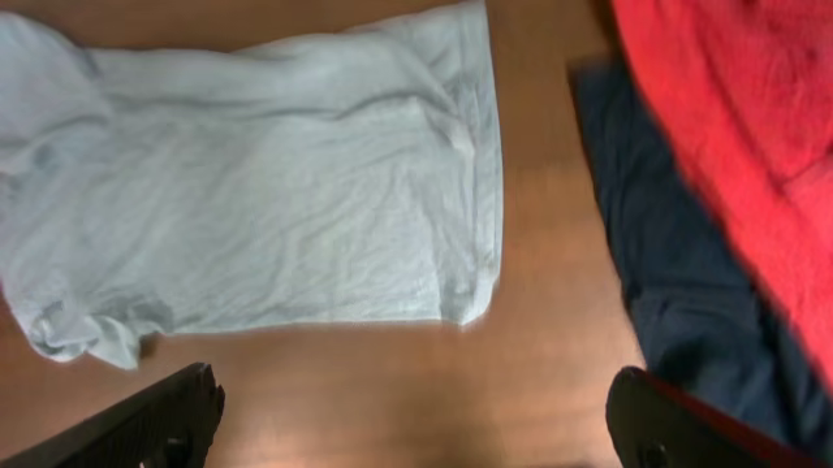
**Question:** gripper right or left of the navy cloth garment at pixel <719, 345>?
A. left
B. right
**Answer:** A. left

**Question:** If someone slid the navy cloth garment at pixel <719, 345> over to the orange-red cloth garment at pixel <730, 57>, would it travel up or down in the frame?
A. up
B. down
**Answer:** A. up

**Question:** Is the orange-red cloth garment at pixel <730, 57> to the left or right of the gripper in the image?
A. right
B. left
**Answer:** A. right

